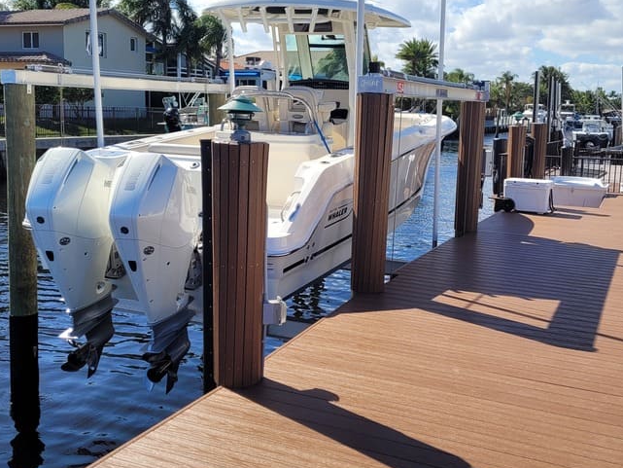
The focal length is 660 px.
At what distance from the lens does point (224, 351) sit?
3935mm

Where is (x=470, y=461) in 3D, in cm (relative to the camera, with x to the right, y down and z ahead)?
(76, 108, 318)

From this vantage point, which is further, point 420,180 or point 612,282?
point 420,180

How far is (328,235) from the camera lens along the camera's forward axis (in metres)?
7.03

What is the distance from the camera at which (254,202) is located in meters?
3.78

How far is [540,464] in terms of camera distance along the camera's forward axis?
3.16m

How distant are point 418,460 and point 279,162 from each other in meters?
5.37

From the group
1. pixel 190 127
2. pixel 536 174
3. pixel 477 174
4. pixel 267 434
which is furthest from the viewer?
pixel 536 174

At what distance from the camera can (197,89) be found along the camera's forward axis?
9.38m

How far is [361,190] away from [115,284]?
224cm

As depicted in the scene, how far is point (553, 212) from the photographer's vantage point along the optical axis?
1085 centimetres

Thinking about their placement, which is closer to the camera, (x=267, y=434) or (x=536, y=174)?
(x=267, y=434)

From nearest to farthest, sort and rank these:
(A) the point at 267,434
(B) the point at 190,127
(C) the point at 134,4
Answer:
(A) the point at 267,434, (B) the point at 190,127, (C) the point at 134,4

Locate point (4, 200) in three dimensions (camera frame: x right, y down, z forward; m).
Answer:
(-8.83, -0.96, 19.17)

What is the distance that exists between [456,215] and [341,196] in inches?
99.4

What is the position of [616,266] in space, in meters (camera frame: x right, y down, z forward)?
(3.38, 0.35, 7.25)

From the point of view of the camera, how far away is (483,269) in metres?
6.99

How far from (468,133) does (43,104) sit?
81.5 feet

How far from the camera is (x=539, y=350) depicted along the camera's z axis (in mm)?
4686

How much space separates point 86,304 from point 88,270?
0.27 metres

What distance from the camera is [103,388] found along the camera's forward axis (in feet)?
22.3

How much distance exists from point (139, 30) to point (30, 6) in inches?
505
